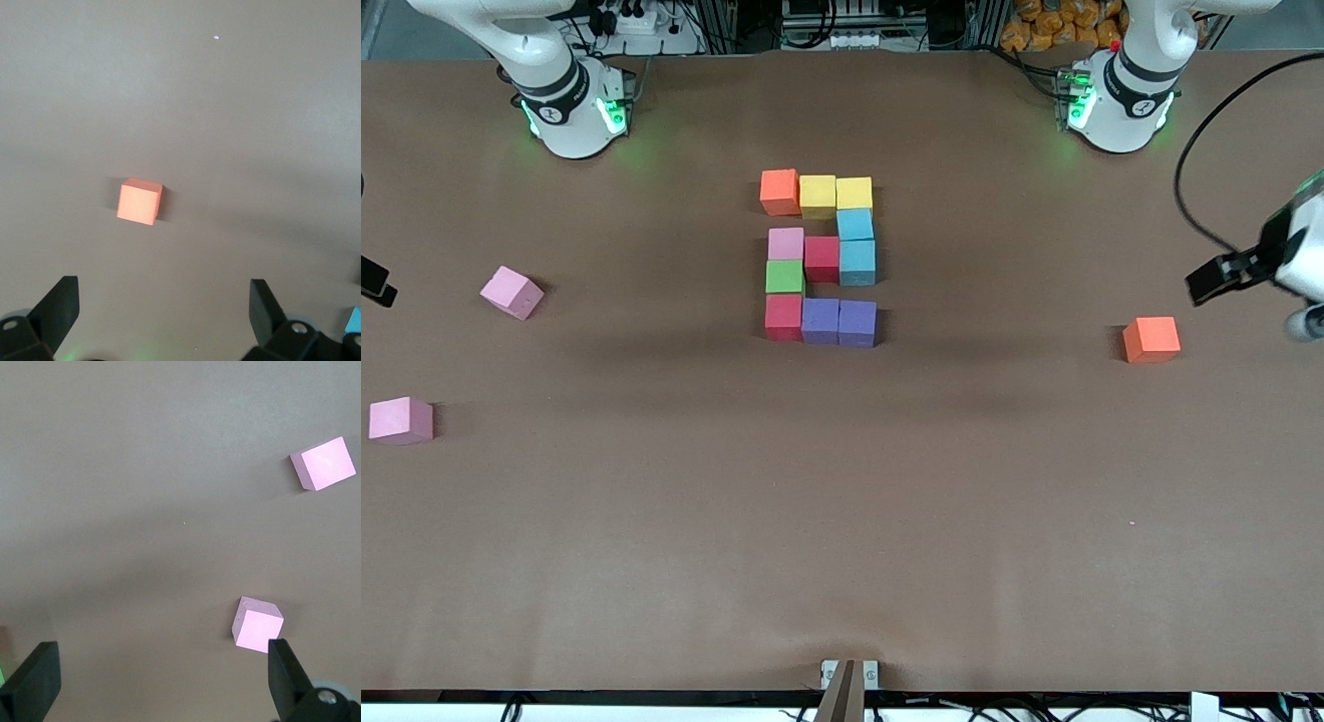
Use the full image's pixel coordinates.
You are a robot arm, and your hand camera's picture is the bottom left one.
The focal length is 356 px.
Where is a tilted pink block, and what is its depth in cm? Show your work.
Position in the image: (257, 625)
Opposite edges: (251, 648), (263, 601)
Span in the image = √((263 - 251)² + (648 - 601)²) = 49 px
Actual span ≈ 7.8 cm
Depth = focal length · actual span / span in the image = 356 · 7.8 / 49 = 56.7 cm
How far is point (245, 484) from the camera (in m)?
0.571
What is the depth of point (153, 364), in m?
0.547
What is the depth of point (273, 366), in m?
0.544
